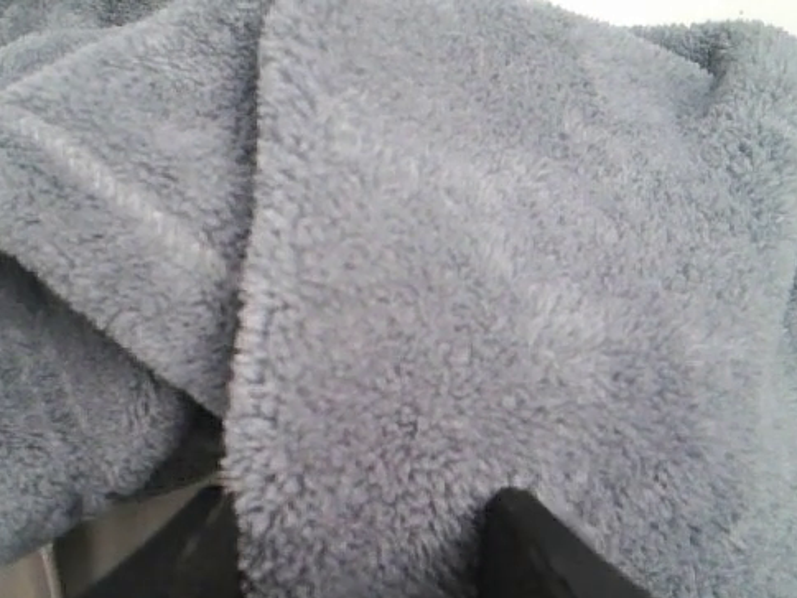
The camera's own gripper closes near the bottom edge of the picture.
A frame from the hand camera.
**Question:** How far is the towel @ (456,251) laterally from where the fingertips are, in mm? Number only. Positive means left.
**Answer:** -14

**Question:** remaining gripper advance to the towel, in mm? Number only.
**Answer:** 20

